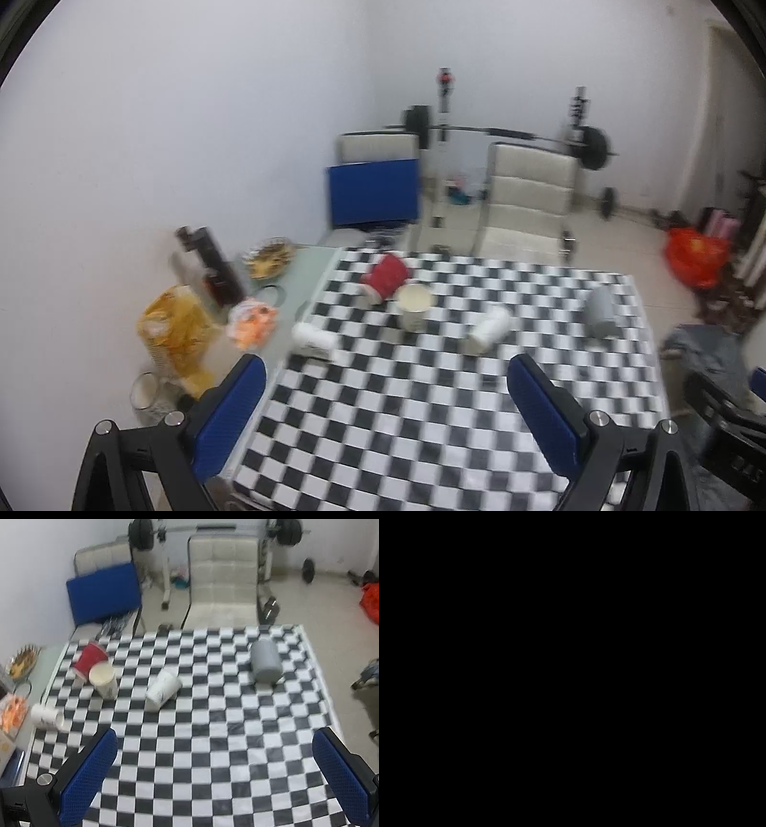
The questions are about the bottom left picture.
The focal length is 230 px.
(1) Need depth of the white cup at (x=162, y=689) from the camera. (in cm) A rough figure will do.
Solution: 60 centimeters
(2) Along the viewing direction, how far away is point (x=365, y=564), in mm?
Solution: 2154 millimeters
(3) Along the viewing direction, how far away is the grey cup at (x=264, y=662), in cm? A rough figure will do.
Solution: 60 centimeters
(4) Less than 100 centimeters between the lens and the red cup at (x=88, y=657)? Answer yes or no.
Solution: Yes
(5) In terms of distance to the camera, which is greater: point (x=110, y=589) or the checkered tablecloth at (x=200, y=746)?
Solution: Point (x=110, y=589)
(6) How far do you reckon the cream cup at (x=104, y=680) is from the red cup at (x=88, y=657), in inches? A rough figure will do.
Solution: 5 inches
